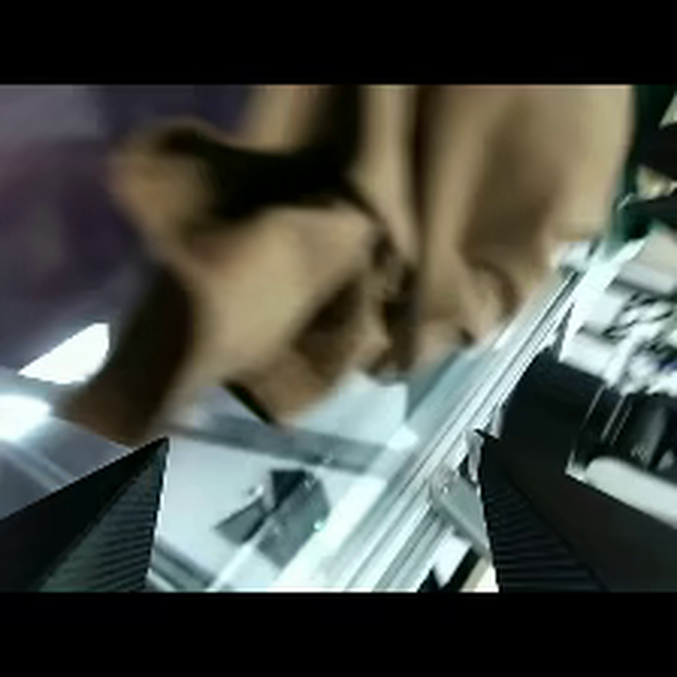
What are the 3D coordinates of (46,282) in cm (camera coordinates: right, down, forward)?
(-7.4, -1.9, 19.9)

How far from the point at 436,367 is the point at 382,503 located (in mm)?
111

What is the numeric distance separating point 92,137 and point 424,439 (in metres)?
0.430

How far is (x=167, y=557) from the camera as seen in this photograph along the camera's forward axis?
0.325 m

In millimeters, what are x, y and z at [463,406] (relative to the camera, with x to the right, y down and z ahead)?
(129, 49, 633)

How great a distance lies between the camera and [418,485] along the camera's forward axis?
23.28 inches

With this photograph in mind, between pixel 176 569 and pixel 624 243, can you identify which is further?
pixel 624 243

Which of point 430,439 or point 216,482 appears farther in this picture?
point 430,439

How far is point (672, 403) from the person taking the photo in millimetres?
693

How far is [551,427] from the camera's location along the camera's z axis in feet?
2.231

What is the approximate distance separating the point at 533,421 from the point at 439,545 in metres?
0.150

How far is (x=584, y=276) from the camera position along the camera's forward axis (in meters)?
0.804

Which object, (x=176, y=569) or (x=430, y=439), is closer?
(x=176, y=569)

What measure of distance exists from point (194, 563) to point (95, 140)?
0.724ft

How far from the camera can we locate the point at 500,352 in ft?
2.210

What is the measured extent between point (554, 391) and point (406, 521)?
0.688 feet

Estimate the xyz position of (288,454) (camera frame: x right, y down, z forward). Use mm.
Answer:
(-14, 56, 390)

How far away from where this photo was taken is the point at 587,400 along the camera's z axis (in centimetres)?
66.7

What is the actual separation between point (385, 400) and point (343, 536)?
100 millimetres

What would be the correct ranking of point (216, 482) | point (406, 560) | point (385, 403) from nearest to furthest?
point (216, 482), point (385, 403), point (406, 560)

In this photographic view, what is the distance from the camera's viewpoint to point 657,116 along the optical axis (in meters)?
0.674

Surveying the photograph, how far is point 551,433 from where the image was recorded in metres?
0.681

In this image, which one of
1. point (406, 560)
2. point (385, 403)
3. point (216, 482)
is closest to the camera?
point (216, 482)
